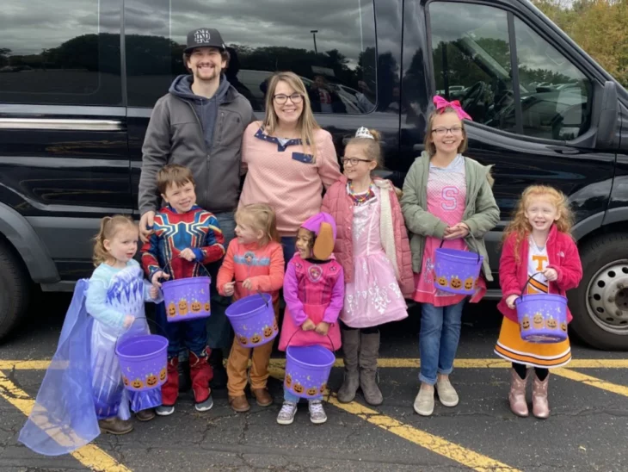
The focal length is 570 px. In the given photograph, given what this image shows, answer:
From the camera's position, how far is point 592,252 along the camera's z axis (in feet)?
11.6

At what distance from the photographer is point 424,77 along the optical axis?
3311 millimetres

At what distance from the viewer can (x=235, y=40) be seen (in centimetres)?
327

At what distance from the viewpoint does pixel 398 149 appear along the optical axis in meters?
3.37

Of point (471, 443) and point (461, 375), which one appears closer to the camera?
point (471, 443)

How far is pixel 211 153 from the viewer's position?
9.84ft

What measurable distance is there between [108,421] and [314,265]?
1.28 m

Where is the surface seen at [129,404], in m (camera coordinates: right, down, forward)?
(-0.94, 0.86, 2.94)

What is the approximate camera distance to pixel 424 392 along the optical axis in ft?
10.1

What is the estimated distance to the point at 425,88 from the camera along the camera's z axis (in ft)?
10.9

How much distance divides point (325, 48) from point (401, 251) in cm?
126

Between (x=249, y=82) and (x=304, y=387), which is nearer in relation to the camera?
(x=304, y=387)

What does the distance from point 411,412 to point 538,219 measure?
3.93 feet

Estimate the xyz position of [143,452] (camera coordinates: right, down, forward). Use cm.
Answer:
(-80, 102, 271)

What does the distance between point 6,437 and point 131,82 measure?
1.97 metres

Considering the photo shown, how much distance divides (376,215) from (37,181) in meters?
1.98

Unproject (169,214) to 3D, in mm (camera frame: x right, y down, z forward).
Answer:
(-729, -107, 2908)

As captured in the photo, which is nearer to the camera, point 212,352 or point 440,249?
point 440,249

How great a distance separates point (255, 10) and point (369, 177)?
118cm

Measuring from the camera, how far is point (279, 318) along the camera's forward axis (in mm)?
3463

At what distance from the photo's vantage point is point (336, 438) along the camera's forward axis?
9.21 ft
